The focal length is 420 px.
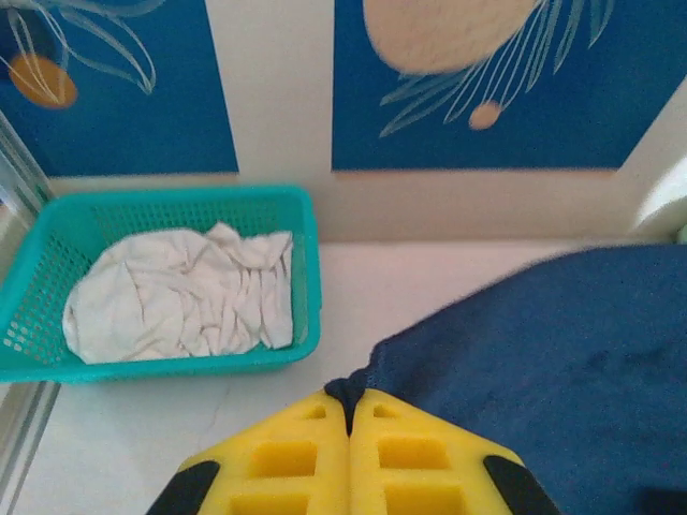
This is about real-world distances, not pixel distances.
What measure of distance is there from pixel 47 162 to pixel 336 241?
1.321 feet

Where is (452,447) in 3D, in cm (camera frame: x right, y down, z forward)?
(1.7, 3.0, 6.6)

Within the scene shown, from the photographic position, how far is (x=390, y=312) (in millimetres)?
591

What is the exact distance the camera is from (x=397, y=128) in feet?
1.72

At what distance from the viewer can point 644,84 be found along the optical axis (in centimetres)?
49.4

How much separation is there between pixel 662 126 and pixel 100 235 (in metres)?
0.77

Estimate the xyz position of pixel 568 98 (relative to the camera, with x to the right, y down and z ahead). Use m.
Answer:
(0.269, -0.191, 0.502)

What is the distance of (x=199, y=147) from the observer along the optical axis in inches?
20.77

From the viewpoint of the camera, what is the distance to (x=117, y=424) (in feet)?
1.59

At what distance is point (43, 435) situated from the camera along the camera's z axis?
473 mm

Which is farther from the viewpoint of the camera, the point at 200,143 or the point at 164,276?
the point at 164,276

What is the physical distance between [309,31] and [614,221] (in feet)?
1.88

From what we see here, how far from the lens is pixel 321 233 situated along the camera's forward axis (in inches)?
26.24

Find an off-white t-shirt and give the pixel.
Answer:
(181,294)

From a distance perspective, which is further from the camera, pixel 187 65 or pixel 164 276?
pixel 164 276

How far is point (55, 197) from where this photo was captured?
0.57 metres

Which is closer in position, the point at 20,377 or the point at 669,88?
the point at 20,377

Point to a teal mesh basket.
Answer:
(161, 365)

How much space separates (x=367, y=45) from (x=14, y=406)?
0.57 m
